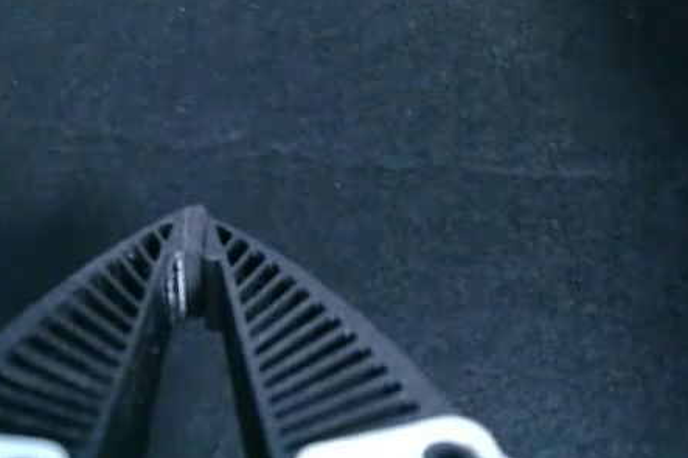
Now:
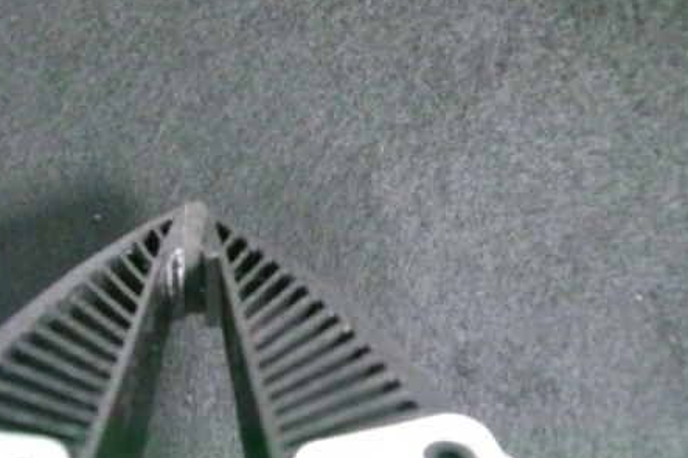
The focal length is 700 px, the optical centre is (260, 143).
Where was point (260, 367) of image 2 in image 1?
on the gripper
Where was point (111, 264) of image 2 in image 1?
on the gripper
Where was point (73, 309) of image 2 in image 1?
on the gripper
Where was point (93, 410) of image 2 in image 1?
on the gripper
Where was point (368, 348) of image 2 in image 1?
on the gripper
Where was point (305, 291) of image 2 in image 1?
on the gripper
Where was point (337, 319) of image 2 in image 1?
on the gripper
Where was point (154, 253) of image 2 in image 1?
on the gripper
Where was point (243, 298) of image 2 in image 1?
on the gripper
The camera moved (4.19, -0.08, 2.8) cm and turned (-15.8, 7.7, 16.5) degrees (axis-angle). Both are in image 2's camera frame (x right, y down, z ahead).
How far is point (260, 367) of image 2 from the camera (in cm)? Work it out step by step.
In image 1: it moves with the camera, so can't triangulate
Depth by eye ≈ 9.1 cm
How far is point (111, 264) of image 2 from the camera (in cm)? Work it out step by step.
In image 1: it moves with the camera, so can't triangulate
Depth by eye ≈ 11.2 cm
